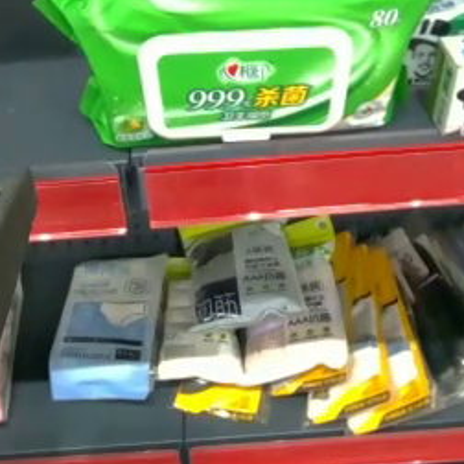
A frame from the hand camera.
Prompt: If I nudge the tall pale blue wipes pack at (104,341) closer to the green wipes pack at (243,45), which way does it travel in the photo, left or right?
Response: Right

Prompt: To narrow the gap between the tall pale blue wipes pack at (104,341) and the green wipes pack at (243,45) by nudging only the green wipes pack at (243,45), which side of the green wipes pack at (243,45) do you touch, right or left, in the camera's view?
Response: Right

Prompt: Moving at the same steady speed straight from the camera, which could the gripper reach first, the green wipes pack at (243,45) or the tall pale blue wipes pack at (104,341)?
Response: The green wipes pack

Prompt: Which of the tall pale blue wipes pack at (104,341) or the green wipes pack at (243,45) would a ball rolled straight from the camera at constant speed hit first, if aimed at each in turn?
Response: The green wipes pack

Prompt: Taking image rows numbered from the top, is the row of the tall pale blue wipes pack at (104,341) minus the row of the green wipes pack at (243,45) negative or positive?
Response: Positive

